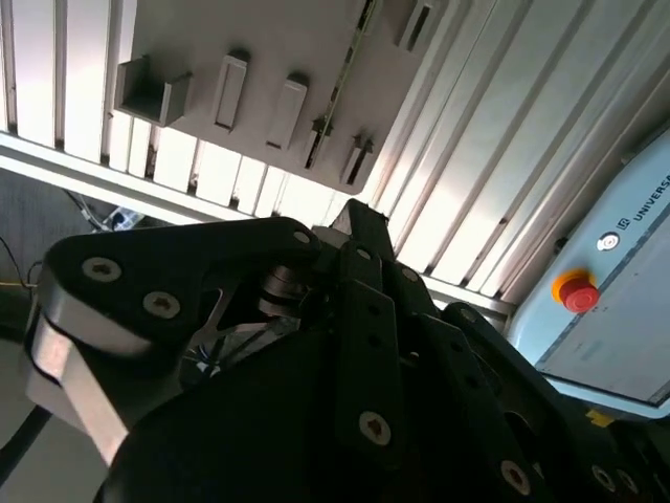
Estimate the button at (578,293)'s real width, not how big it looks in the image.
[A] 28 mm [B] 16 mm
A
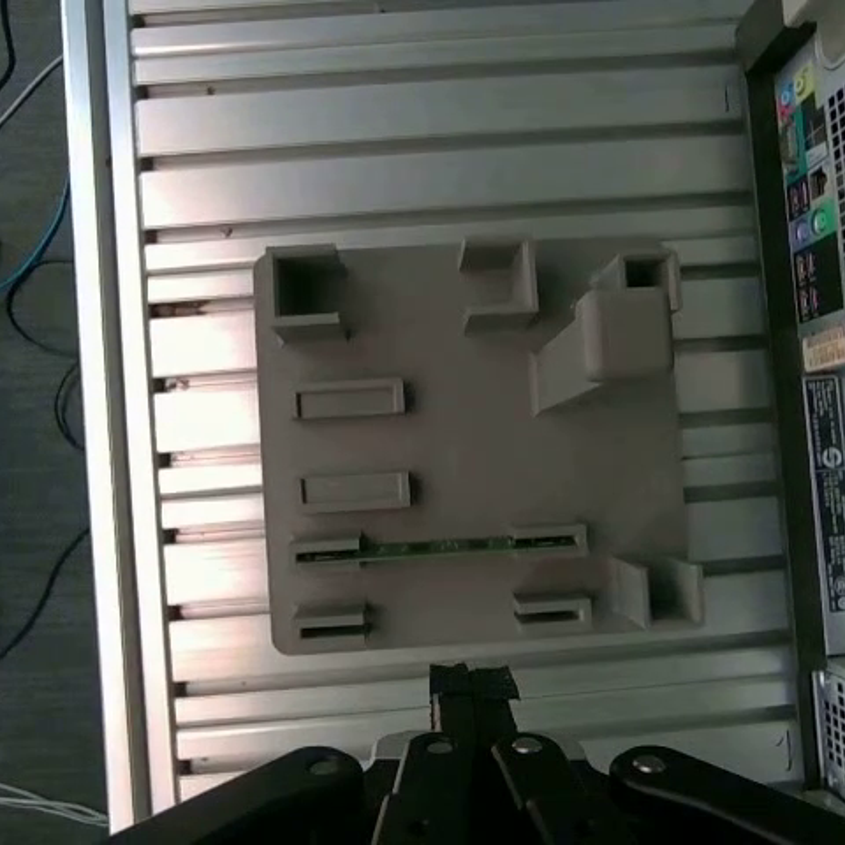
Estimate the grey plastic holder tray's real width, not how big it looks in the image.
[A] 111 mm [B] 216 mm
B
